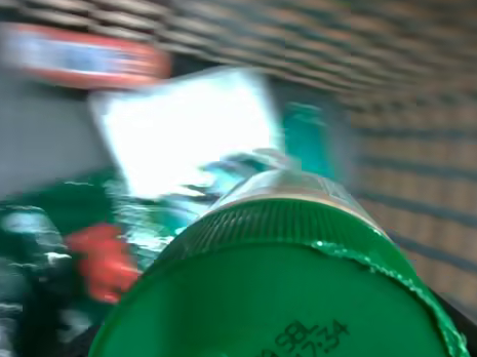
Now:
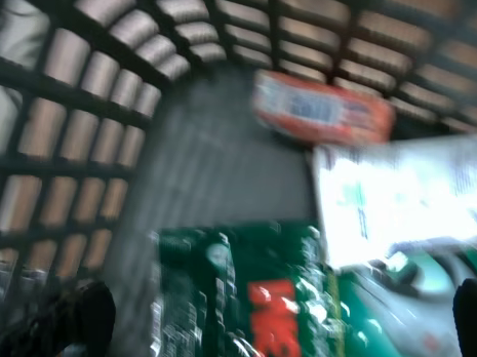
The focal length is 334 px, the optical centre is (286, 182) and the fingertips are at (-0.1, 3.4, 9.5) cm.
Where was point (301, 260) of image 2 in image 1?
[108, 201]
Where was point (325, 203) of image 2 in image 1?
[118, 147]
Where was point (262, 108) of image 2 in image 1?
[17, 62]
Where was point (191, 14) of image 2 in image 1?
out of view
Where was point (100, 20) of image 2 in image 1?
out of view
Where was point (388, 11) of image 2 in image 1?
out of view
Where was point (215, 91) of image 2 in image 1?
out of view
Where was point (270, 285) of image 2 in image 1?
[90, 231]
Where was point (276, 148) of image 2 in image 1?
[45, 100]
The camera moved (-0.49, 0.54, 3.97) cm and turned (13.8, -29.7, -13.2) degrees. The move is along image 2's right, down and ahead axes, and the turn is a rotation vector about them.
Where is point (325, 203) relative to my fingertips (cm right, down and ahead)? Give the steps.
In image 1: (118, 147)
Lens distortion: too large to triangulate
Depth by eye ≈ 20.8 cm
Right of the camera = (x - centre x) × depth / focal length = (325 - 286) × 20.8 / 334 = 2.4 cm
Down from the camera = (y - centre y) × depth / focal length = (203 - 182) × 20.8 / 334 = 1.3 cm
From the fingertips = (right, down, depth) - fingertips = (2.4, 1.3, 20.8) - (-0.1, 3.4, 9.5) = (2.5, -2.1, 11.3) cm
Between the fingers? no
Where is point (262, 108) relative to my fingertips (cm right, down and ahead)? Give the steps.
In image 1: (17, 62)
Lens distortion: small, but the shift is too small to rely on once the turn is undone
Depth by eye ≈ 18.2 cm
Right of the camera = (x - centre x) × depth / focal length = (262 - 286) × 18.2 / 334 = -1.3 cm
Down from the camera = (y - centre y) × depth / focal length = (108 - 182) × 18.2 / 334 = -4.0 cm
From the fingertips = (right, down, depth) - fingertips = (-1.3, -4.0, 18.2) - (-0.1, 3.4, 9.5) = (-1.2, -7.4, 8.7) cm
Between the fingers? no
